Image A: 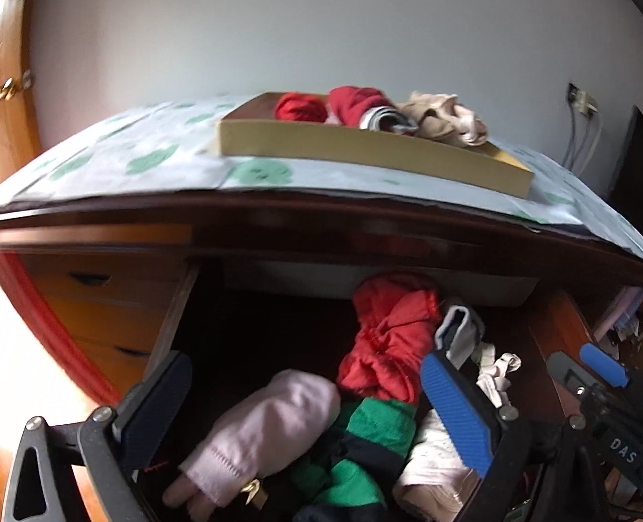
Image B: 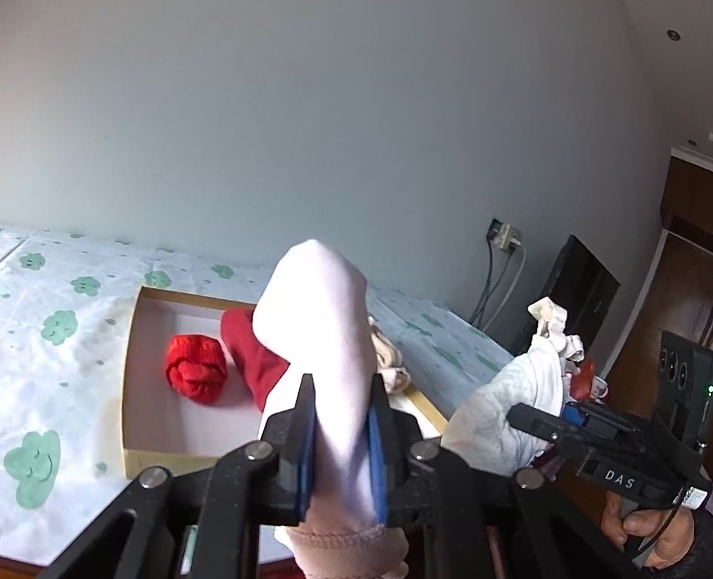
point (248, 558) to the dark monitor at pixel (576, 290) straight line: 140.3 cm
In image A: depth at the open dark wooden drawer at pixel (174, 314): 17.7 cm
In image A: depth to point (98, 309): 29.4 cm
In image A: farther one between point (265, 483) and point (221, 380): point (221, 380)
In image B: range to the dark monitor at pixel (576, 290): 114.2 cm
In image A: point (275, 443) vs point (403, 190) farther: point (403, 190)
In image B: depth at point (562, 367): 22.1 cm
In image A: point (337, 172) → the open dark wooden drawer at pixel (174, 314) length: 15.5 cm
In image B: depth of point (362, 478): 9.3 cm
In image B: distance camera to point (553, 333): 23.6 cm
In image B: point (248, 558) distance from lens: 4.6 cm
